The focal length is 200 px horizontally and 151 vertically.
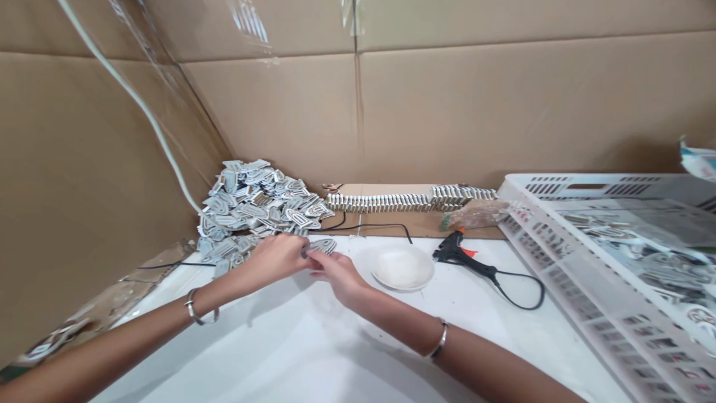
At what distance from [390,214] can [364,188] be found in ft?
0.643

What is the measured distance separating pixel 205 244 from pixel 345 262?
0.362 metres

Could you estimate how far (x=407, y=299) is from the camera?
0.352 metres

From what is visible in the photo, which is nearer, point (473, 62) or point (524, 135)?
point (473, 62)

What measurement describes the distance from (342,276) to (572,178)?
1.925ft

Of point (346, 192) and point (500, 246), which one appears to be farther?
point (346, 192)

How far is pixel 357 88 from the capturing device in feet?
1.233

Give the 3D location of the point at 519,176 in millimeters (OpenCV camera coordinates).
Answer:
(370, -77, 452)

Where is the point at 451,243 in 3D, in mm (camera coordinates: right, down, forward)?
(199, 117, 423)

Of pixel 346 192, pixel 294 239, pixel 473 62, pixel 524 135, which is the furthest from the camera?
pixel 346 192

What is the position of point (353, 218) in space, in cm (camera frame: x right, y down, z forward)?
(-1.1, 6.3, 54.2)

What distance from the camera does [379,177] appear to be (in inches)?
21.24

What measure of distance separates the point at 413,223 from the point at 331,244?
0.817 ft

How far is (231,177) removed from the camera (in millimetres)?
450

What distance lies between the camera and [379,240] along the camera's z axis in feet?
1.529

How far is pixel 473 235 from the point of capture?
474mm

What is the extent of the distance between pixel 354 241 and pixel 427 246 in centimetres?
16.6

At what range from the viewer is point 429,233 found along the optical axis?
1.571 feet

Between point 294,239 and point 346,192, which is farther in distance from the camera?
point 346,192

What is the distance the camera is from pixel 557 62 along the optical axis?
1.176 ft

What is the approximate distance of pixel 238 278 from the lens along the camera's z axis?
0.793 feet

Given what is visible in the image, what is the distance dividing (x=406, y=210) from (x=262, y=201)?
1.271 ft

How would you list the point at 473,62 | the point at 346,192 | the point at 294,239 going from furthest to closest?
the point at 346,192
the point at 473,62
the point at 294,239
